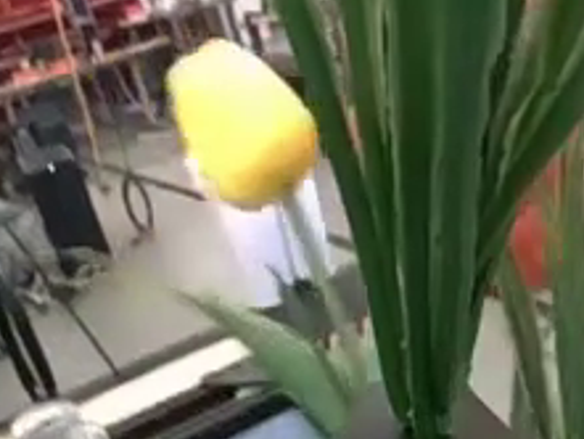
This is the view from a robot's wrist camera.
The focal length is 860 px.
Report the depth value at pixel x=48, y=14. Estimated at 456.2 centimeters.
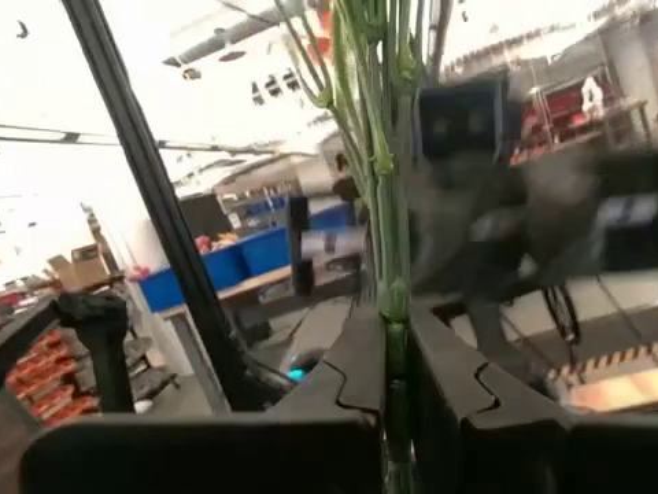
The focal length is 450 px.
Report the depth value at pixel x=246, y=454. Estimated at 3.4 centimeters.
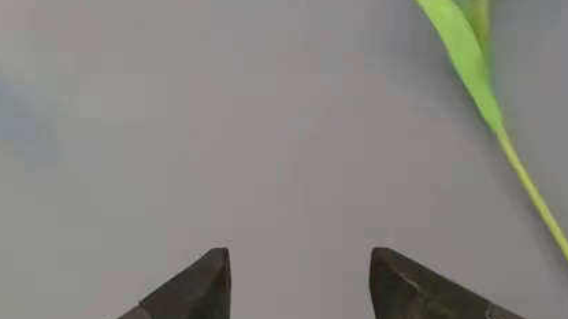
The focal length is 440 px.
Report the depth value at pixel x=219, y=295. Estimated at 8.7 centimeters.
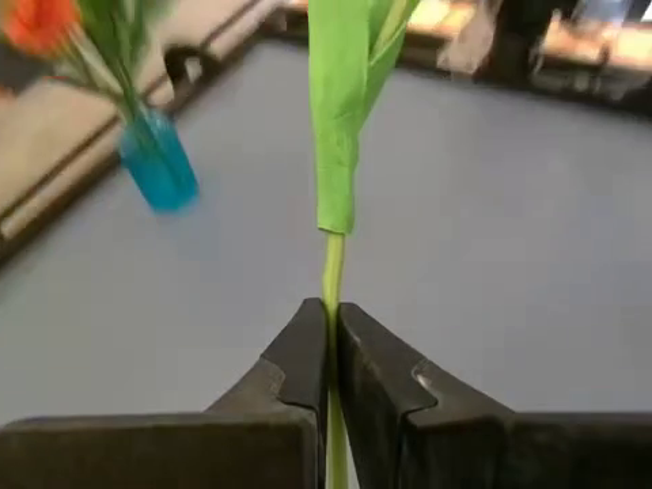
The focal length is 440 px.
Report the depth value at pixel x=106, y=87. Estimated at 38.6 centimeters.
